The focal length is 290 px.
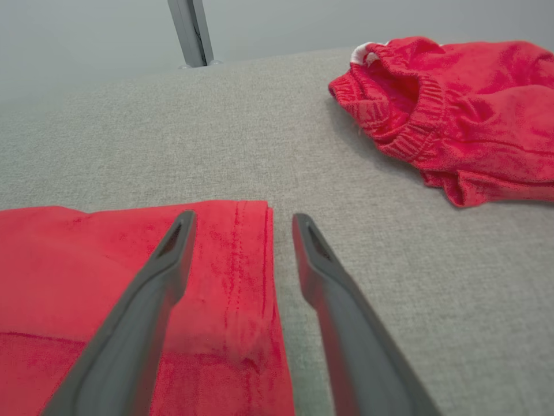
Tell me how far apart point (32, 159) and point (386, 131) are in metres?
0.286

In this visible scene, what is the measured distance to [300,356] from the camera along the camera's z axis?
13.1 cm

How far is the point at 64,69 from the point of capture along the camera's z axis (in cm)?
57.3

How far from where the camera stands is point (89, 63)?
574 mm

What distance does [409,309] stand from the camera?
0.469 ft

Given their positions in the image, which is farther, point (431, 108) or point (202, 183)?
point (202, 183)

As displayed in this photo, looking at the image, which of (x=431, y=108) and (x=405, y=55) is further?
(x=405, y=55)

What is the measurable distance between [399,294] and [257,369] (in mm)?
78

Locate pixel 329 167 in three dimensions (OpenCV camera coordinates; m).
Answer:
(0.036, -0.028, 0.199)

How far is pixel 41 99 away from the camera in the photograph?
317 millimetres

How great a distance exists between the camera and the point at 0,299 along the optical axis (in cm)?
14.0

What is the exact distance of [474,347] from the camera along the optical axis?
0.132 metres

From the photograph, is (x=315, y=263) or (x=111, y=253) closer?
(x=315, y=263)

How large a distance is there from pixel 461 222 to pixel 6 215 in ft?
0.961

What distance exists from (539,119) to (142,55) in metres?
0.656

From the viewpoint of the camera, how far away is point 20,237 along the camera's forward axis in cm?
16.1

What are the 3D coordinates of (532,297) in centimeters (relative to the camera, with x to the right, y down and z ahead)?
(12.3, 4.3, 14.4)
